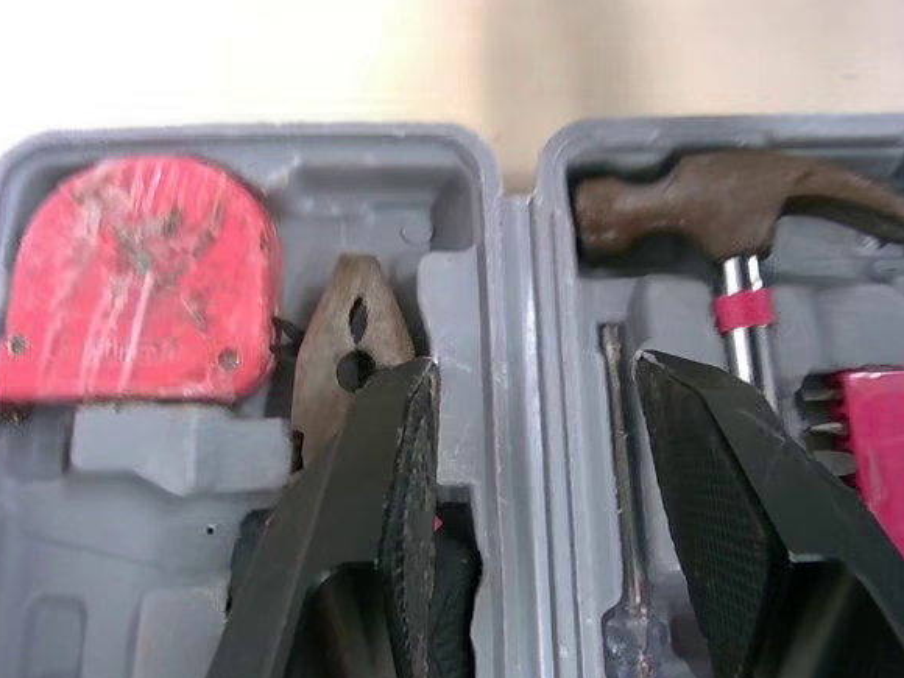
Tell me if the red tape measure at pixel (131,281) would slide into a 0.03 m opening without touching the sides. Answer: Nope
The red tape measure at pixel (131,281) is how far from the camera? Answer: 13.2 cm
